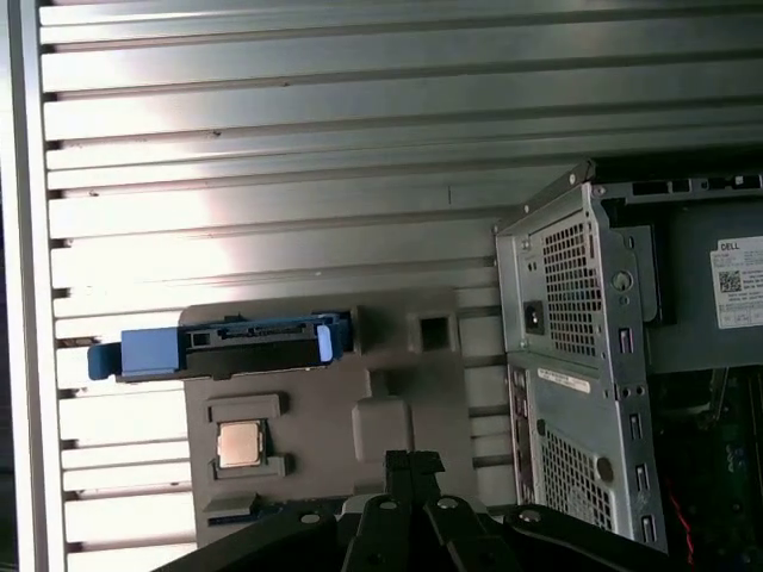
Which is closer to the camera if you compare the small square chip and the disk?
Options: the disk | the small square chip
the disk
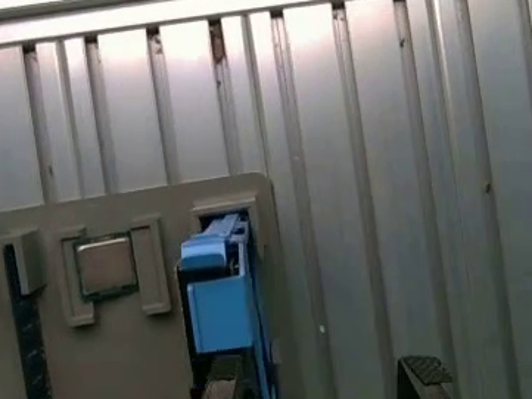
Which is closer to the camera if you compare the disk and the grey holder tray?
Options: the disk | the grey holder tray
the disk
